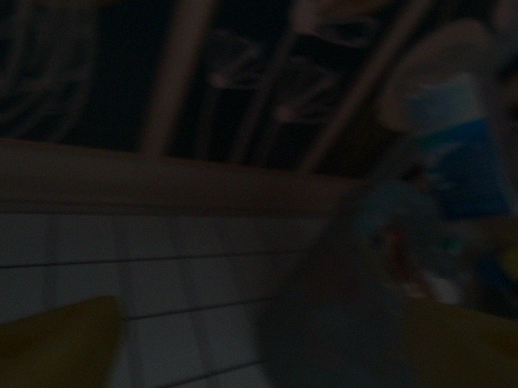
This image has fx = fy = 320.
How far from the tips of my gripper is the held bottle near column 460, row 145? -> 0.18 m.
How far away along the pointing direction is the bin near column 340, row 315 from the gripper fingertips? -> 0.21 m.
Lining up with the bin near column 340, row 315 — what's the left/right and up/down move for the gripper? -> Right 0.10 m; down 0.22 m.
